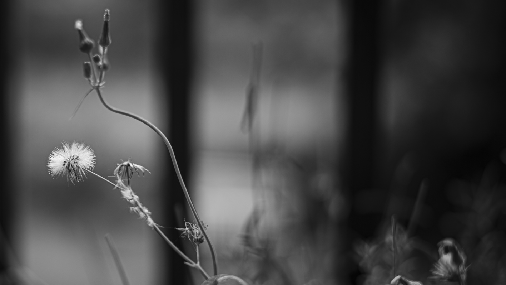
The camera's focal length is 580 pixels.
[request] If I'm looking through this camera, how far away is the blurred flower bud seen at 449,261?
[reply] Roughly 0.251 meters
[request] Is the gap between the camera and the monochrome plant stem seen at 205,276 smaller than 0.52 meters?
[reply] Yes
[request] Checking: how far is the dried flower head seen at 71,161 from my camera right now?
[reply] Roughly 0.232 meters
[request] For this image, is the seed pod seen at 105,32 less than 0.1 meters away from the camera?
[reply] No
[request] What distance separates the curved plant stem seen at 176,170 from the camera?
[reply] Roughly 0.223 meters
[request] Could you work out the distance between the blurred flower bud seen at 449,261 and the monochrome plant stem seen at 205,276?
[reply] Roughly 0.107 meters
